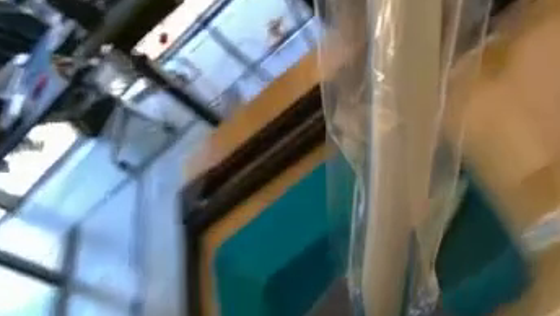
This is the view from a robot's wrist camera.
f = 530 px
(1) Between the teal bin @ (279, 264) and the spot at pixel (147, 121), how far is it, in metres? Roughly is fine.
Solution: Around 2.78 metres.
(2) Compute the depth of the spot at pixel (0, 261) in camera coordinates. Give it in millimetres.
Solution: It's roughly 2708 millimetres from the lens.
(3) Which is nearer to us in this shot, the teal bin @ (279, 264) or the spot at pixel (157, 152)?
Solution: The teal bin @ (279, 264) is nearer.
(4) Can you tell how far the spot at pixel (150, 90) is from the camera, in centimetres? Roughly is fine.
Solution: The spot at pixel (150, 90) sits about 334 centimetres away.
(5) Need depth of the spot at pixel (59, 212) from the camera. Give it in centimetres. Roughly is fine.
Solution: 348 centimetres or so.
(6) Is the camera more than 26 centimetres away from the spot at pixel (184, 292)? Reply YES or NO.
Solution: YES
